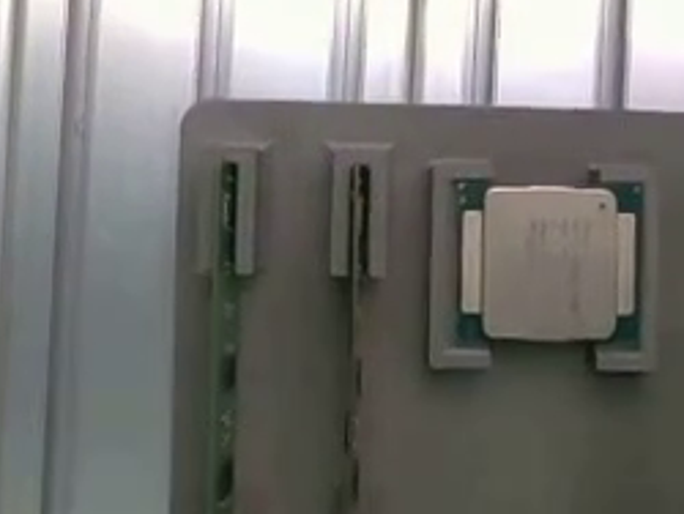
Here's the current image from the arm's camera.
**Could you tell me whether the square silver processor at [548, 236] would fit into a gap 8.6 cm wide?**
Yes.

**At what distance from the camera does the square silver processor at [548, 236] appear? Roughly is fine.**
30 cm.

